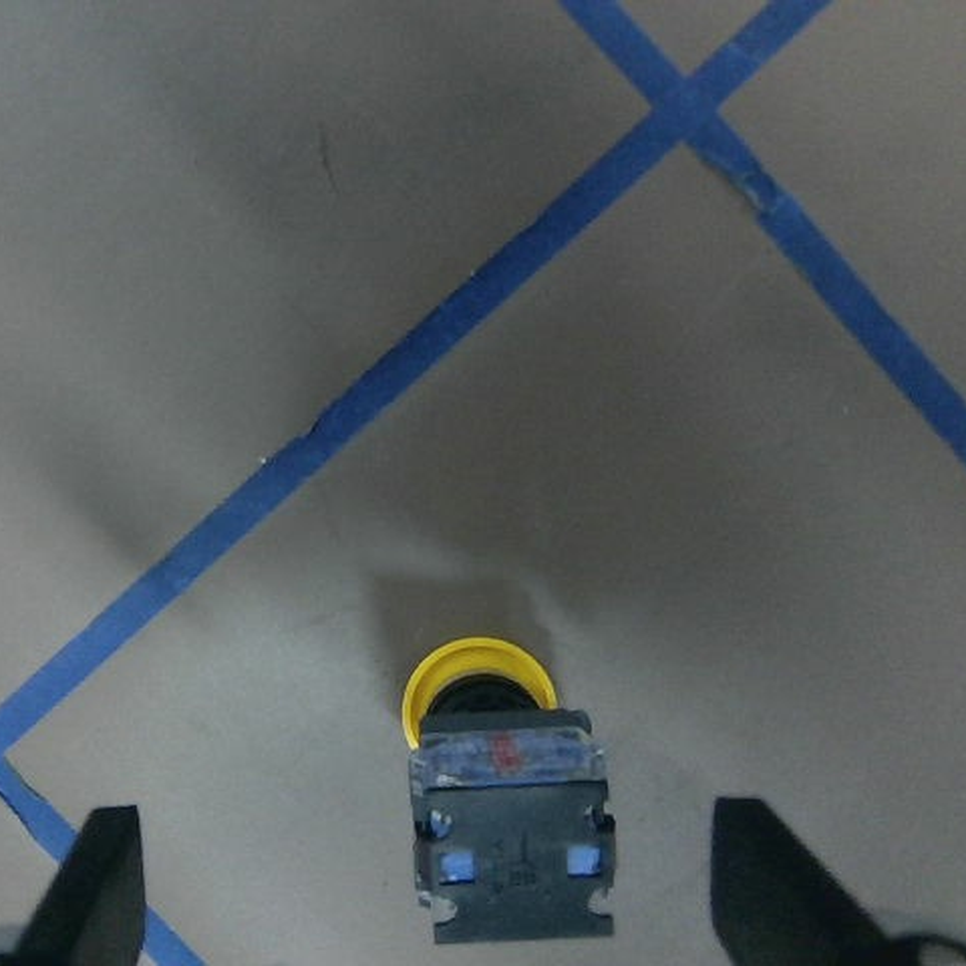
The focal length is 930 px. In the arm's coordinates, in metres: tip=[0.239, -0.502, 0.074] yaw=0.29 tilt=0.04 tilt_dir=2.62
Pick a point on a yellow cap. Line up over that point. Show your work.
Yellow cap: pixel (459, 659)
Spot straight below the gripper: (417, 791)
Gap right in the image ≈ 0.014 m
Gap up in the image ≈ 0.007 m
Image right, in the arm's axes = (cos(yaw), sin(yaw)) = (cos(0.29), sin(0.29)) = (0.958, 0.286)
Image up, in the arm's axes = (-sin(yaw), cos(yaw)) = (-0.286, 0.958)
Move = gap right × image right + gap up × image up = 0.014 × (0.958, 0.286) + 0.007 × (-0.286, 0.958) = (0.011, 0.011) m
Goal = tip + move = (0.239, -0.502) + (0.011, 0.011) = (0.250, -0.491) m
Length of the move = √(0.011² + 0.011²) = 0.016 m
Lined up before moving (within 0.02 m)? 0.016 < 0.02, so yes
